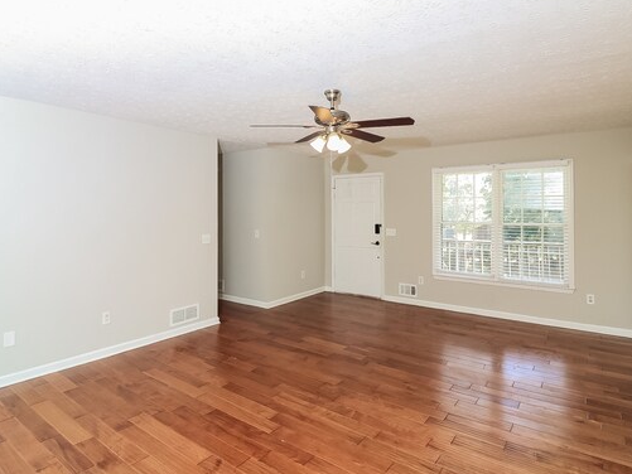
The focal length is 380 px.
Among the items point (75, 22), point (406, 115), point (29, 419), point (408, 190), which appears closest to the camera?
point (75, 22)

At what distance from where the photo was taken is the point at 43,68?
263cm

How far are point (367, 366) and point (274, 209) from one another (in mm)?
2949

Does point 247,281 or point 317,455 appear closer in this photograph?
point 317,455

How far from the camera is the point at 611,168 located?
450cm

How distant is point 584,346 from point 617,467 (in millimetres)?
2327

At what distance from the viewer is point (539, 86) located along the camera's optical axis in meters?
3.01

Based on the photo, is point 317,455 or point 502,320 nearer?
point 317,455

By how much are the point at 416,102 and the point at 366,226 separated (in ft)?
10.6

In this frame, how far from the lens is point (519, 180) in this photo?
16.6 feet

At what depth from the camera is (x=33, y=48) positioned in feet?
7.59

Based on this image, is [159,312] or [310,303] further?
[310,303]

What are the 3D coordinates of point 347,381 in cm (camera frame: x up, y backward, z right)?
(-126, -337, 28)

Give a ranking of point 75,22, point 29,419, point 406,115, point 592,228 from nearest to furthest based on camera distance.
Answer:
point 75,22 < point 29,419 < point 406,115 < point 592,228

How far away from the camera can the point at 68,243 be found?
3654 mm

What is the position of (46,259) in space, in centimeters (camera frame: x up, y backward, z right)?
(-20, -352, -246)

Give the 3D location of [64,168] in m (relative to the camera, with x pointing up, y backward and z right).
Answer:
(0.65, -3.61, -2.35)

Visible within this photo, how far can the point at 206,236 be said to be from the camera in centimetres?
491

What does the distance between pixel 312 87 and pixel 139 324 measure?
3137 mm

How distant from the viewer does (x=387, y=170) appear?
6.18m

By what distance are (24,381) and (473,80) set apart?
4.48 m

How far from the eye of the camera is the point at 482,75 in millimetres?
2758

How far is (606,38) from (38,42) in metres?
3.29
